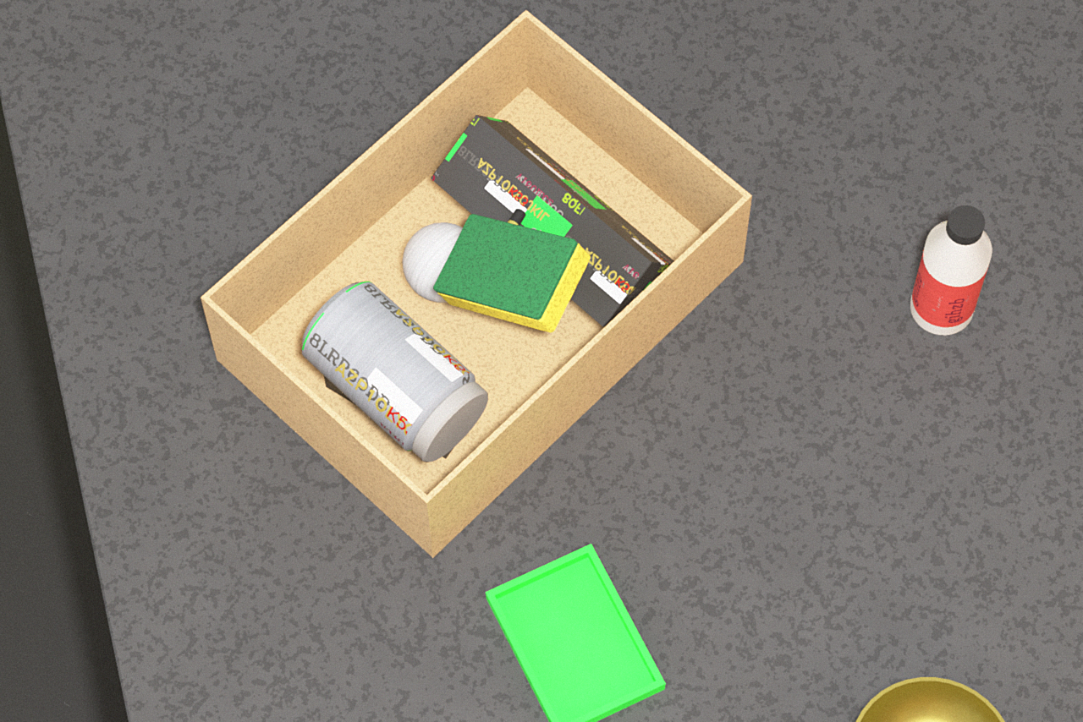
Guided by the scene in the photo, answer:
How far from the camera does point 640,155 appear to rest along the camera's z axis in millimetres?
2389

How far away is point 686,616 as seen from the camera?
2261 mm

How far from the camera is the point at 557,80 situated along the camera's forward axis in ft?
7.907

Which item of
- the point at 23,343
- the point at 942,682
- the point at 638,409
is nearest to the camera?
the point at 942,682

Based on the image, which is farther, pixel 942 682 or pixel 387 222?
pixel 387 222

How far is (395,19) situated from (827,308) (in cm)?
47.7

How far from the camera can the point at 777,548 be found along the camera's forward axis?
228.6cm

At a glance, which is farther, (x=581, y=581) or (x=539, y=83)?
(x=539, y=83)

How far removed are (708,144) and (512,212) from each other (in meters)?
0.215

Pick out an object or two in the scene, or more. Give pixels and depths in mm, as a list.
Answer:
- tray (574,639): 2250 mm
- box (552,205): 2324 mm

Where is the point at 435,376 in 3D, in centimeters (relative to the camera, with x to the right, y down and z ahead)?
(-8.5, 1.3, 221.4)

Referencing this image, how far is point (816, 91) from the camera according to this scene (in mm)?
2469

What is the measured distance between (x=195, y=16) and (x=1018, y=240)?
763 mm

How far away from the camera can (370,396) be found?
2.226 meters

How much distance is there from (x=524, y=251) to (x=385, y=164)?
169mm

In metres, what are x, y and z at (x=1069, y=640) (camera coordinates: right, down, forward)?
(0.429, 0.227, 2.251)

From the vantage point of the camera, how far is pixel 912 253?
2401 millimetres

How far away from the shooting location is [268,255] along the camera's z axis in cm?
228.6
